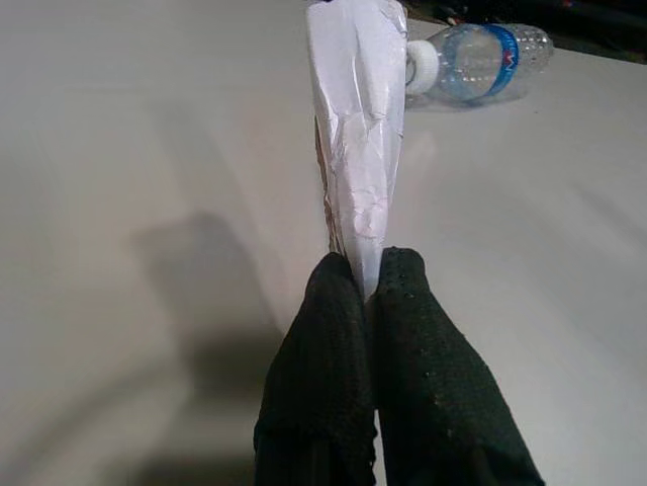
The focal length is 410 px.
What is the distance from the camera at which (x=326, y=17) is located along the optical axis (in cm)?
10.1

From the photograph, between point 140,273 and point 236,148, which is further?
point 236,148

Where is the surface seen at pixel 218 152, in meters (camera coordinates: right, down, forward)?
(-0.048, -0.041, 0.189)

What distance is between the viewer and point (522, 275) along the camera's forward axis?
17.7cm

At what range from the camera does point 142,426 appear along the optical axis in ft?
0.344

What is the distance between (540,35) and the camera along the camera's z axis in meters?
0.324

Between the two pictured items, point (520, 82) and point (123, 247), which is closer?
point (123, 247)

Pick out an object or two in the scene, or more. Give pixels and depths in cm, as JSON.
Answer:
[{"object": "paper", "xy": [360, 143], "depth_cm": 9.3}]

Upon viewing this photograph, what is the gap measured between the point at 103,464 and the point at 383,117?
0.344ft

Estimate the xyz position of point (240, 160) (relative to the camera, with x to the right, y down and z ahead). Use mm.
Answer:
(-38, -37, 189)

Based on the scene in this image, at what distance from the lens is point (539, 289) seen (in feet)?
0.571

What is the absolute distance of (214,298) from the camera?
137 mm

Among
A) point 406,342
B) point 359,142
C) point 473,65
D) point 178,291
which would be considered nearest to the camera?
point 406,342

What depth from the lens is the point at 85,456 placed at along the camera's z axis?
3.89 inches

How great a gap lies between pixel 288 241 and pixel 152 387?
0.072m

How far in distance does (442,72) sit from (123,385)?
26.5cm

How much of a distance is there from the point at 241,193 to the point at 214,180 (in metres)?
0.013

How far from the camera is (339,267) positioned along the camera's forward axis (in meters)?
0.083
